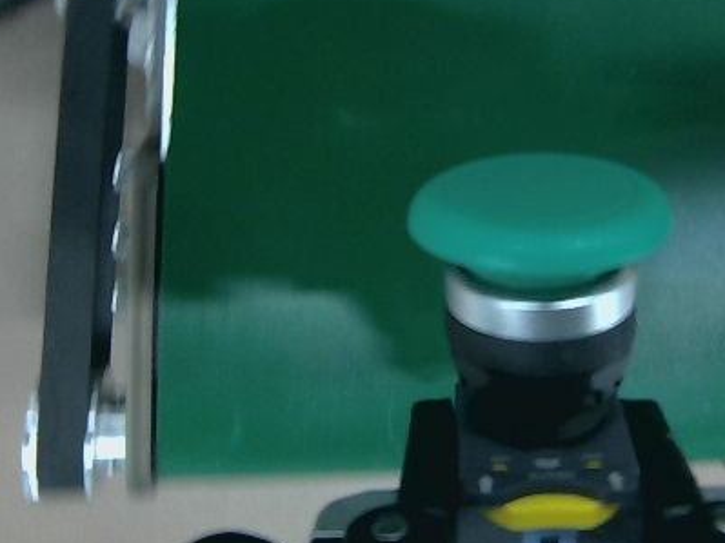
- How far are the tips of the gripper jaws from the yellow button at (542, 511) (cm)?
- Roughly 4.5cm
